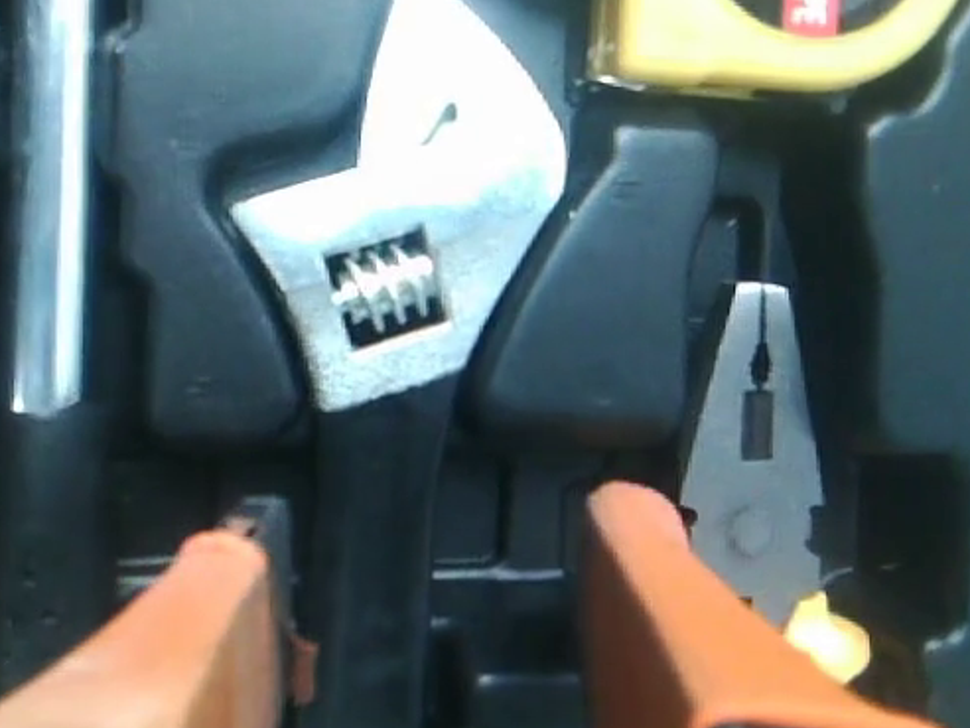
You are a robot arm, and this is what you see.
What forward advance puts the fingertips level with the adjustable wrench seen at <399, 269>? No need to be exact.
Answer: Looks like 3 cm.
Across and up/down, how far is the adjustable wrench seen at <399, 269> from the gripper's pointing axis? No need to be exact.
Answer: You'd move 1 cm left and 3 cm up.
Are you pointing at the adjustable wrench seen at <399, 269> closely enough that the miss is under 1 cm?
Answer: No
